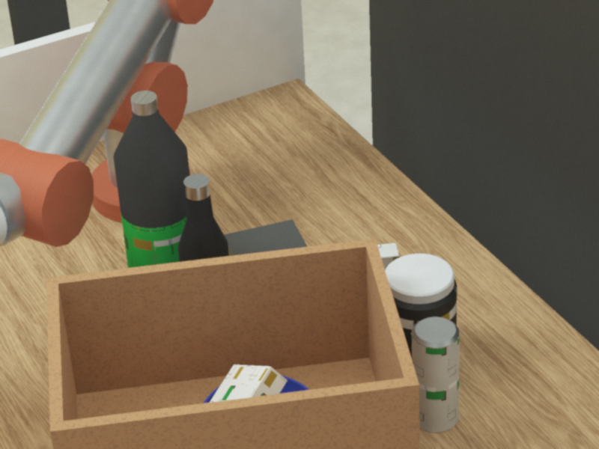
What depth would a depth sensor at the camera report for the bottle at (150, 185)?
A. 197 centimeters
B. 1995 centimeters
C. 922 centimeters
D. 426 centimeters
A
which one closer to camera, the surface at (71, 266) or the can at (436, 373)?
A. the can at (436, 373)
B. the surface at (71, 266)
A
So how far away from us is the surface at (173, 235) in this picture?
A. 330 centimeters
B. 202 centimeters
B
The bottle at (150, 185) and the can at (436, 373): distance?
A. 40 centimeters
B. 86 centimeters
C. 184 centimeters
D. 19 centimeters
A
